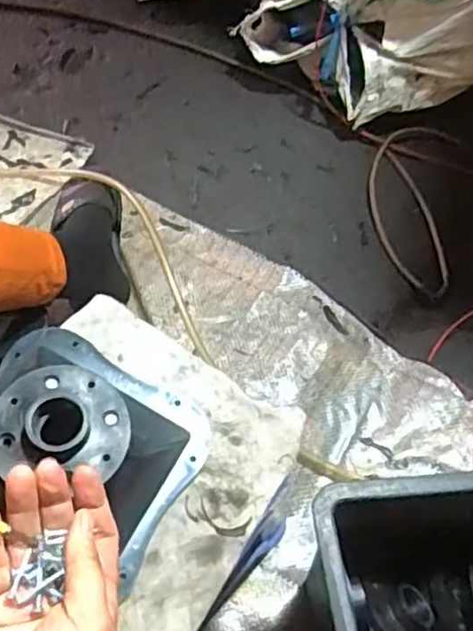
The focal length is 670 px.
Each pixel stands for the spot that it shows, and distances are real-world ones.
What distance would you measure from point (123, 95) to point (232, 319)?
46.0 cm

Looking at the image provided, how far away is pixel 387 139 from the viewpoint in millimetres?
1081

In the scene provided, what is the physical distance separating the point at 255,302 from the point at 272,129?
0.337 metres

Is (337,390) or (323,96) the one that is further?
(323,96)

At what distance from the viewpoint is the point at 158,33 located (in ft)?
3.887

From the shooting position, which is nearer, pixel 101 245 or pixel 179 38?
pixel 101 245

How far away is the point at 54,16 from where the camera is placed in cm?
116.5

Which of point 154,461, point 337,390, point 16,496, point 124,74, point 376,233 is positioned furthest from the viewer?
point 124,74

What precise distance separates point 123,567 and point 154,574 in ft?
0.078

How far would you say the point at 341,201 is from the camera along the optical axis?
1.034m

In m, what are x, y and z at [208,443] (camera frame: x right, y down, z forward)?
(-0.023, 0.104, 0.542)

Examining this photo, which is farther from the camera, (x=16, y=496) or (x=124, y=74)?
(x=124, y=74)

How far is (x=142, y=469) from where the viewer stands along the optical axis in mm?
512

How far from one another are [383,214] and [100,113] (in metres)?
0.477

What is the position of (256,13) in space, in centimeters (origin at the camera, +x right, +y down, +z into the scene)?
(3.0, -47.2, 104.9)

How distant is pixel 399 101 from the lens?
105.8 cm

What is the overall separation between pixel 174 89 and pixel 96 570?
0.940 m

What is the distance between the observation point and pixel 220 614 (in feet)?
2.359

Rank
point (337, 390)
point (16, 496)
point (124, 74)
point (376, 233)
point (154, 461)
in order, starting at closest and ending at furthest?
point (16, 496), point (154, 461), point (337, 390), point (376, 233), point (124, 74)

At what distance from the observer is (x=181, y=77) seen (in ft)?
3.717

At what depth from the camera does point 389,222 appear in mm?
1029

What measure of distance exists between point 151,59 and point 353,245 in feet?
1.616

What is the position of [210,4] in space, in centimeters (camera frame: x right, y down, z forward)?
(-4.7, -54.8, 117.7)
